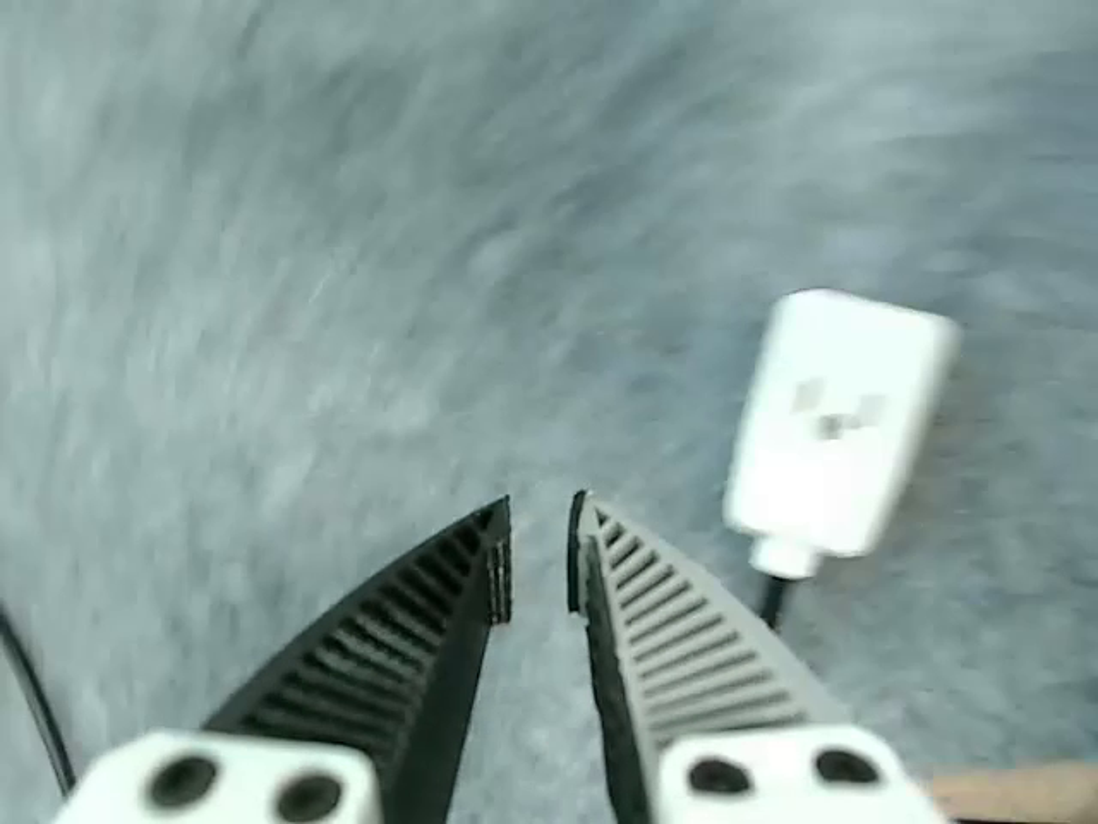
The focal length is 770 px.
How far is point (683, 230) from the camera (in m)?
0.171
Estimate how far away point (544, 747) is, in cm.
19.0
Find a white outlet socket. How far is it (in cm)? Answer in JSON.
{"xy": [836, 423], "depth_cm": 14.8}
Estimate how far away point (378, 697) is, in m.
0.086
